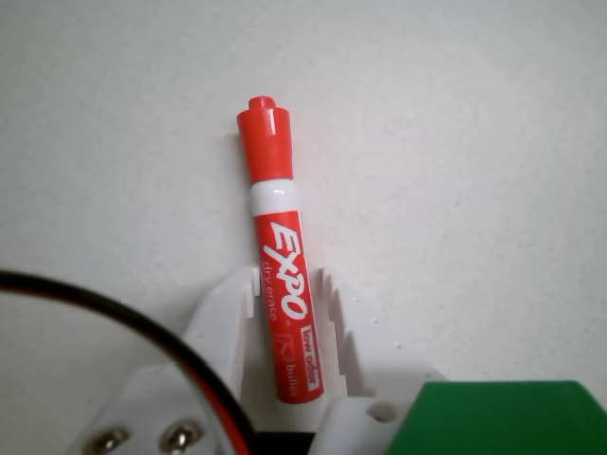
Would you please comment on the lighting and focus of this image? The lighting is soft and slightly dim, and the image is a little soft but clear enough to read large text.
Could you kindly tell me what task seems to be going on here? Grasping a marker
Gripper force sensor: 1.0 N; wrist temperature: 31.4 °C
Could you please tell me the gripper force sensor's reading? 1.0 N
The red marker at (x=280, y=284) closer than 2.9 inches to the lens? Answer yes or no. No.
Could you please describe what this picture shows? A red Expo dry erase marker lies on a plain, light-coloured surface between pale gripper fingers, with a dark curved cable at the left and a green shape at the lower right.
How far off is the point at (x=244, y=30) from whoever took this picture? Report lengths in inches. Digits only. 5
